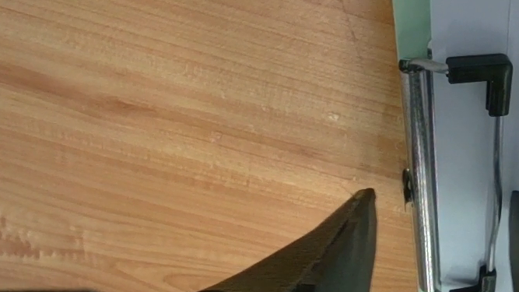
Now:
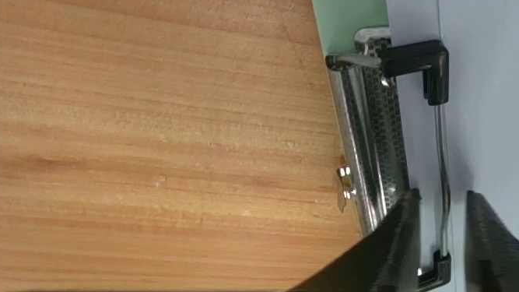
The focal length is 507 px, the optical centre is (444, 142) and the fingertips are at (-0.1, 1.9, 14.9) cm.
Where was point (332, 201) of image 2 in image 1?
[370, 181]
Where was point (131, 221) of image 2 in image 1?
[186, 174]
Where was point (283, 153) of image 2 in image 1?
[328, 124]
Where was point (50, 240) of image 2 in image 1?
[117, 182]
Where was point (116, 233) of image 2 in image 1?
[172, 184]
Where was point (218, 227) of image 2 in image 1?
[262, 192]
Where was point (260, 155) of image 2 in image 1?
[307, 124]
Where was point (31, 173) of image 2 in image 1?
[109, 114]
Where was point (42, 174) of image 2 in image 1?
[118, 116]
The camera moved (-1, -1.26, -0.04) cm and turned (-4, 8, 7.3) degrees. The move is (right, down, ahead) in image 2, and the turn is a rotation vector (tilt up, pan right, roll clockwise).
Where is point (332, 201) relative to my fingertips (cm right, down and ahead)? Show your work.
Same point in image 1: (370, 181)
Lens distortion: small
Without the rotation = (370, 181) rotated by (4, -8, -7.3) degrees = (300, 160)
Shift in y = 160 - 201 = -41 px
Pixels from centre = 160 - 142 = 18 px
Depth = (focal length * move down - pixels from centre * move ahead) / shift = (507 * (-1.26) - 18 * (-0.04)) / (-41) = (-638.82 - (-0.72)) / (-41) = -638.1 / (-41) = 15.6 cm
Right of the camera = (x - centre x) * depth / focal length = (332 - 444) * 15.6 / 507 = -3.4 cm
Down from the camera = (y - centre y) * depth / focal length = (201 - 142) * 15.6 / 507 = 1.8 cm
From the fingertips = (right, down, depth) - fingertips = (-3.4, 1.8, 15.6) - (-0.1, 1.9, 14.9) = (-3.3, -0.1, 0.7) cm
Would the fingertips close on that exact spot? maybe
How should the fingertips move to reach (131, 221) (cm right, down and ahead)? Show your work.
Same point in image 1: (186, 174)
Lens distortion: small
Without the rotation = (186, 174) rotated by (4, -8, -7.3) degrees = (96, 180)
Shift in y = 180 - 221 = -41 px
Pixels from centre = 180 - 142 = 38 px
Depth = (focal length * move down - pixels from centre * move ahead) / shift = (507 * (-1.26) - 38 * (-0.04)) / (-41) = (-638.82 - (-1.52)) / (-41) = -637.3 / (-41) = 15.5 cm
Right of the camera = (x - centre x) * depth / focal length = (131 - 444) * 15.5 / 507 = -9.6 cm
Down from the camera = (y - centre y) * depth / focal length = (221 - 142) * 15.5 / 507 = 2.4 cm
From the fingertips = (right, down, depth) - fingertips = (-9.6, 2.4, 15.5) - (-0.1, 1.9, 14.9) = (-9.5, 0.5, 0.6) cm
Would the fingertips close on that exact spot? no
